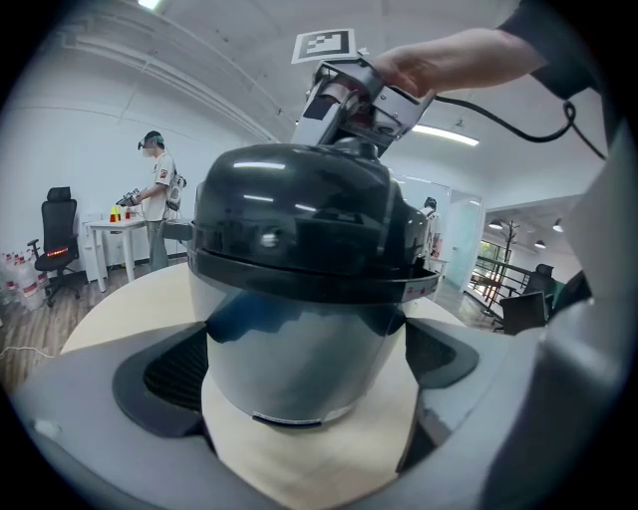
When point x=236, y=144 and point x=191, y=164 are compared by camera distance, the farther is point x=236, y=144.
The camera depth at point x=418, y=179 is 3.0 m.
Point x=430, y=140 is at a depth of 2.7 m.
The photo places point x=415, y=195 at a depth of 3.1 m.
Point x=188, y=170 lies at roughly 2.0 m from the camera.
In this image, the depth of point x=419, y=160 is roughly 2.9 m.
